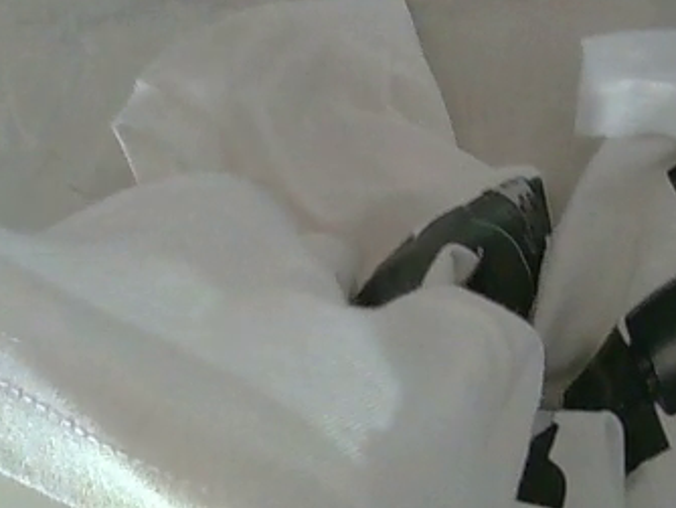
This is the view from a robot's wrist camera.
- Please report the distance between the lens and the t-shirt at (181, 361). Roughly is fine.
- The camera is 0.09 meters from the t-shirt at (181, 361).
- Please report the distance between the lens and the surface at (504, 21). Roughly is fine.
- The camera is 0.35 meters from the surface at (504, 21).
- Please report the distance between the lens and the surface at (531, 65). Roughly is fine.
- The camera is 0.34 meters from the surface at (531, 65).
- Please report the distance between the lens and the surface at (13, 183). Roughly is fine.
- The camera is 0.43 meters from the surface at (13, 183).
- Please report the distance between the lens and the surface at (294, 436). Roughly is fine.
- The camera is 0.08 meters from the surface at (294, 436).
- Please report the distance between the lens and the surface at (470, 249). Roughly is fine.
- The camera is 0.24 meters from the surface at (470, 249).
- Less than 0.49 meters between the lens and the surface at (620, 442)?
- Yes.
- distance camera the surface at (662, 480)
Roughly is fine.
- 0.20 meters, roughly.
